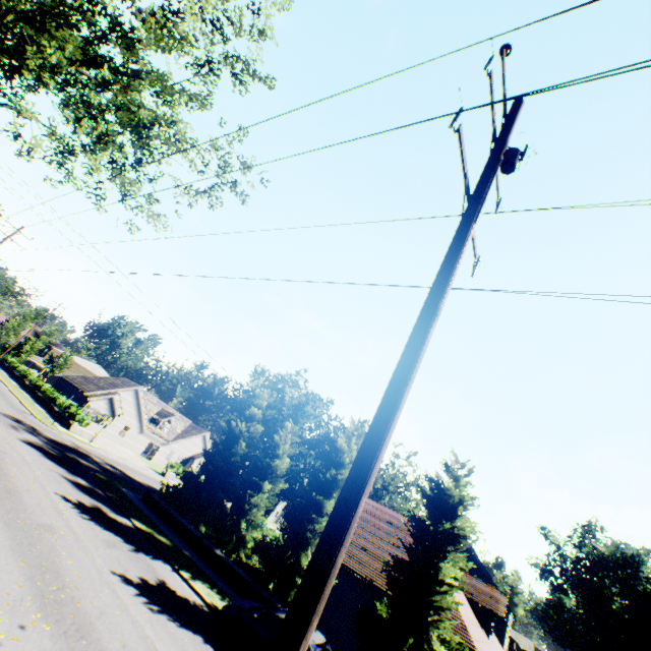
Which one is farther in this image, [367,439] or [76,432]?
[76,432]

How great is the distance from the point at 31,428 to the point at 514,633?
108561 millimetres

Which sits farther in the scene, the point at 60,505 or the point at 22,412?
the point at 22,412

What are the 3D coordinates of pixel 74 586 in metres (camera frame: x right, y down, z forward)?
(-7.12, 7.41, 9.24)

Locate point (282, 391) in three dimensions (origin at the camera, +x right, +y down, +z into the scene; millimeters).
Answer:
(-3972, 6028, 29906)

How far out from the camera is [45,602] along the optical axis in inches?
314

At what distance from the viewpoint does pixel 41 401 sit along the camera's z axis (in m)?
38.2

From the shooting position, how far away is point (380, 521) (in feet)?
74.1

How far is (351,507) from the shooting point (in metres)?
2.50

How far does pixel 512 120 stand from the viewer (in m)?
5.50

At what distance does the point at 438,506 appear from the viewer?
15906 millimetres

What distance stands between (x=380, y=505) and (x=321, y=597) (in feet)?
83.6

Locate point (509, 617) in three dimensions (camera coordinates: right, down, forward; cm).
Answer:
(2096, 3338, 3716)

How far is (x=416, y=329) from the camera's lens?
3369 mm

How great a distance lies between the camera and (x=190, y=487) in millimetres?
22422

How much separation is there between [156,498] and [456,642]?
62.3 ft

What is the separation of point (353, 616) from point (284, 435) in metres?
10.7

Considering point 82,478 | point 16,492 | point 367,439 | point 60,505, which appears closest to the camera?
point 367,439

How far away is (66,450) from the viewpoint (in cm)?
2412

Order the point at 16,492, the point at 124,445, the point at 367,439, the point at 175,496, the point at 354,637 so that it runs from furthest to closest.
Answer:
the point at 124,445
the point at 175,496
the point at 354,637
the point at 16,492
the point at 367,439

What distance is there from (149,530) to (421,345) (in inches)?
804

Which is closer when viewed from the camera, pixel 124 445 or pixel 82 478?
pixel 82 478

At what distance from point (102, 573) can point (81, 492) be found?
27.7 feet
